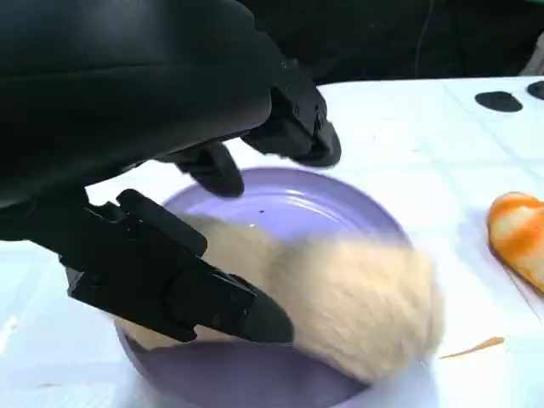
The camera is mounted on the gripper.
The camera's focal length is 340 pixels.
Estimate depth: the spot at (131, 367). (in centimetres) 19.6
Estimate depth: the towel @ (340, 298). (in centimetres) 15.3
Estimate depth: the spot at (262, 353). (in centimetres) 19.6
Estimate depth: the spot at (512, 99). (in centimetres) 43.7
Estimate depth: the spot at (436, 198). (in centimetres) 29.9
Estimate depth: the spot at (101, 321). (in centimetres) 21.8
